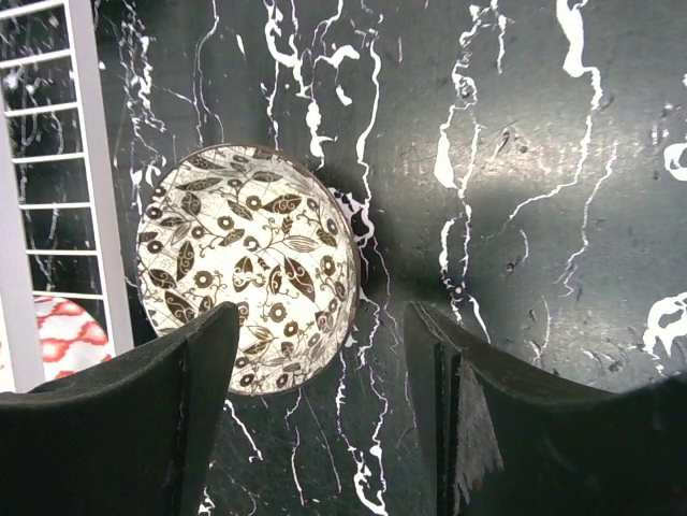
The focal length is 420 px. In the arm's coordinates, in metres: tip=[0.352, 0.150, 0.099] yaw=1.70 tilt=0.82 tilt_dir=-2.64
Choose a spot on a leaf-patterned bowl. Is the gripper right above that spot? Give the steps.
Leaf-patterned bowl: pixel (242, 228)
Spot straight below the gripper: (381, 274)
Offset right in the image ≈ -0.077 m
Offset up in the image ≈ 0.023 m
Image right, in the arm's axes = (cos(yaw), sin(yaw)) = (cos(1.70), sin(1.70)) = (-0.129, 0.992)
Image up, in the arm's axes = (-sin(yaw), cos(yaw)) = (-0.992, -0.129)
Move = offset right × image right + offset up × image up = -0.077 × (-0.129, 0.992) + 0.023 × (-0.992, -0.129) = (-0.013, -0.079) m
Target = tip + move = (0.352, 0.150) + (-0.013, -0.079) = (0.339, 0.071) m
Distance to move = √((-0.013)² + (-0.079)²) = 0.080 m
Lined up (within 0.02 m)? 0.080 ≥ 0.02, so no
